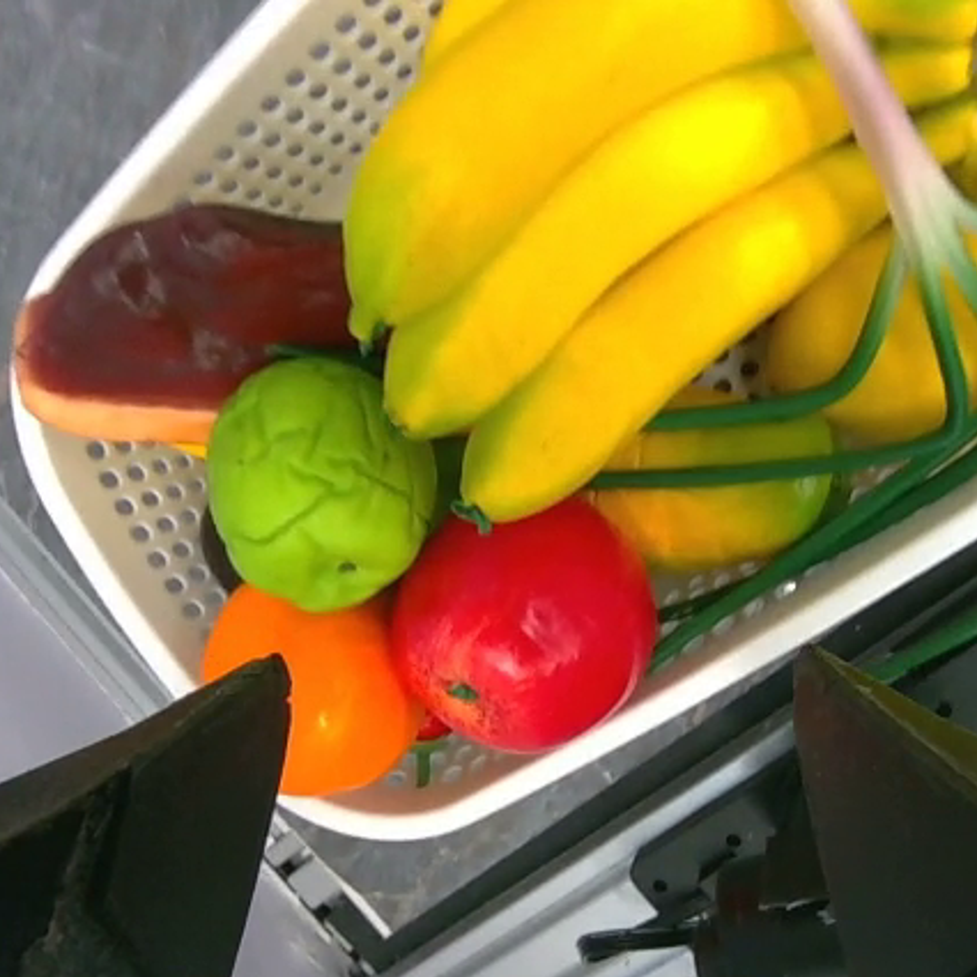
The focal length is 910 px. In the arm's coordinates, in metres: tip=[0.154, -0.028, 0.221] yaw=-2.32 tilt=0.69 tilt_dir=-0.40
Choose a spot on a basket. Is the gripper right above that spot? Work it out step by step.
Basket: pixel (272, 127)
Going straight down, the gripper lands at: (668, 512)
Error right in the picture ≈ -0.134 m
Error up in the picture ≈ 0.122 m
Picture right, in the arm's axes = (cos(yaw), sin(yaw)) = (cos(-2.32), sin(-2.32)) = (-0.681, -0.732)
Picture up, in the arm's axes = (-sin(yaw), cos(yaw)) = (0.732, -0.681)
Move = error right × picture right + error up × picture up = -0.134 × (-0.681, -0.732) + 0.122 × (0.732, -0.681) = (0.181, 0.015) m
Target = tip + move = (0.154, -0.028) + (0.181, 0.015) = (0.335, -0.013) m
Length of the move = √(0.181² + 0.015²) = 0.182 m
Lined up (within 0.02 m)? 0.182 ≥ 0.02, so no
